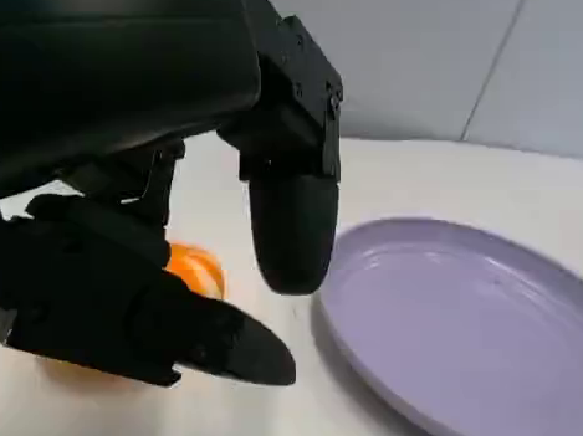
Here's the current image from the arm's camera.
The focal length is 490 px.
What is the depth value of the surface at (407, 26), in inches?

Approx. 21.0 in.

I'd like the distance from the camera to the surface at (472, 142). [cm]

Approx. 61.7 cm.

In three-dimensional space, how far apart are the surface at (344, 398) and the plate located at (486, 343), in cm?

Approx. 10.6 cm.

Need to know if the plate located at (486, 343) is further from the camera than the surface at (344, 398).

Yes.

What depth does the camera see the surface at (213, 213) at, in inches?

Approx. 14.4 in.

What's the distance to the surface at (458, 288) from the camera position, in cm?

Approx. 34.2 cm.

